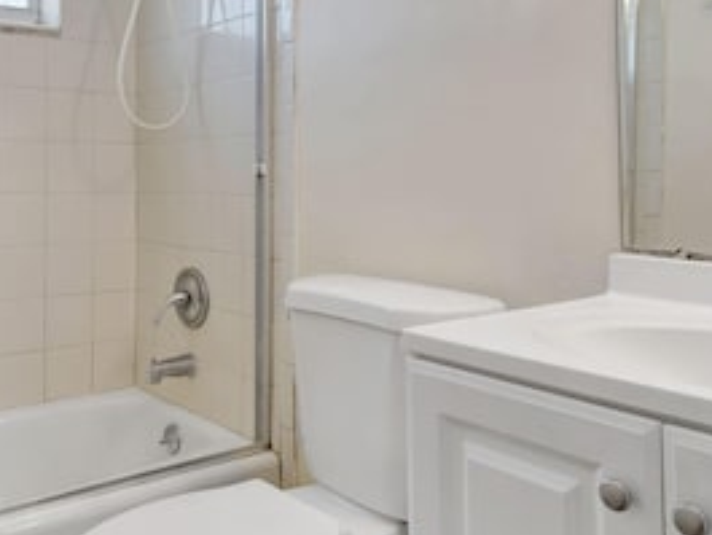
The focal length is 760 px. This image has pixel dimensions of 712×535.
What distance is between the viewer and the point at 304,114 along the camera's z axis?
180 cm

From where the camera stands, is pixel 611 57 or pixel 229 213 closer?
pixel 611 57

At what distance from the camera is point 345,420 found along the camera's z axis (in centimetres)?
148

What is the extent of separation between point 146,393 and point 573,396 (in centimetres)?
176

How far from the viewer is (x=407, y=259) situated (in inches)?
64.1

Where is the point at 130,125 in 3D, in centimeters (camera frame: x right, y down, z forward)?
(-74, -47, 237)

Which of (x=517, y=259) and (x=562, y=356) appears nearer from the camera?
(x=562, y=356)

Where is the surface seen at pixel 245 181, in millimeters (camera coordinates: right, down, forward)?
(-297, -229, 1973)

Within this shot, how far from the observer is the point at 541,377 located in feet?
2.94

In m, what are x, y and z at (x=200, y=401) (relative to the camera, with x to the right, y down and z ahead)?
(-0.46, 0.38, 2.19)

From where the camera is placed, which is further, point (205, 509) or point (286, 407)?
point (286, 407)

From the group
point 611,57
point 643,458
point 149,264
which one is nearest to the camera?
point 643,458

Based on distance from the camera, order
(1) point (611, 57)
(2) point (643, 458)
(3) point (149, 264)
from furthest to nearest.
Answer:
(3) point (149, 264), (1) point (611, 57), (2) point (643, 458)

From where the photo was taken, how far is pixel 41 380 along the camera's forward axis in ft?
7.35

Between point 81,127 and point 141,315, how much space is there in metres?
0.64

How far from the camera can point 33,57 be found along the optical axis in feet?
6.95

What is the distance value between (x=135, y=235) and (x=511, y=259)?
1389mm

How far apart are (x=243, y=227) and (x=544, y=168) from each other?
2.85ft

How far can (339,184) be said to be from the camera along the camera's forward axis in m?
1.75

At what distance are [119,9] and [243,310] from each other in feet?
3.54

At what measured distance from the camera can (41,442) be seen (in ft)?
7.13

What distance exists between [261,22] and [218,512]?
1.14 m

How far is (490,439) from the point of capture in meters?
0.96
